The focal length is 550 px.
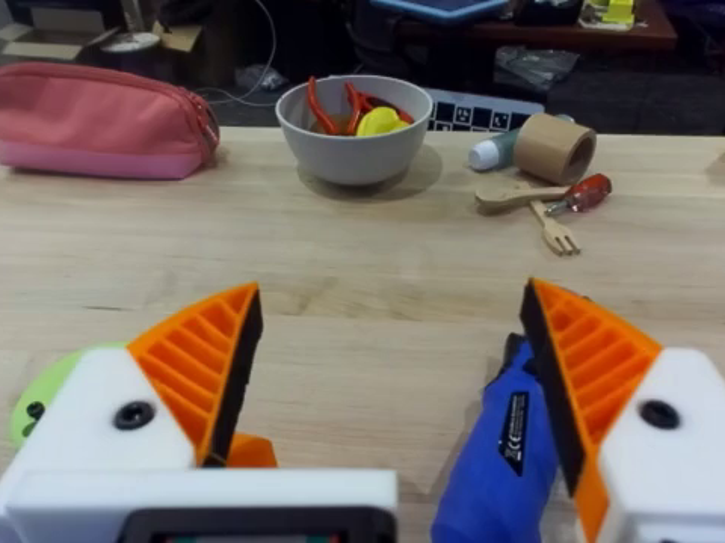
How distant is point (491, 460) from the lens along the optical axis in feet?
0.866

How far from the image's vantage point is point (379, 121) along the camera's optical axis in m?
0.522

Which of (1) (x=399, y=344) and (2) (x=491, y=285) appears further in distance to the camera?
(2) (x=491, y=285)

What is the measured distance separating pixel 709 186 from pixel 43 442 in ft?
1.953

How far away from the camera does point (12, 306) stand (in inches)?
16.85

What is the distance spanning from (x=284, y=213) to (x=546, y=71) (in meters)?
2.624

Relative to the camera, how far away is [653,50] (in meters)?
1.250

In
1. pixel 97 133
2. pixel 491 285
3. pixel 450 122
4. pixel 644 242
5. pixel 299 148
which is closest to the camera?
pixel 491 285

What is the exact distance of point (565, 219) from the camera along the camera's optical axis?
494 millimetres

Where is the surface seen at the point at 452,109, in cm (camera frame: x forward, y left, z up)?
(150.0, -24.7, 44.6)

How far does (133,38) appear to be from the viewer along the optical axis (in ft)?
9.919

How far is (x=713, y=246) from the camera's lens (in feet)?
1.497

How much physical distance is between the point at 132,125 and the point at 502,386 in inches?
17.27

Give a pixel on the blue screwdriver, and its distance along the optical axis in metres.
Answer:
[508,444], 0.271 metres

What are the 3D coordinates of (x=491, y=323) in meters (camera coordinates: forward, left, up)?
(0.395, -0.093, -0.038)

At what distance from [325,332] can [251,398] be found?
0.071 meters

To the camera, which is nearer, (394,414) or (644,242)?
(394,414)

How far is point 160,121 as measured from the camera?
54.4 cm
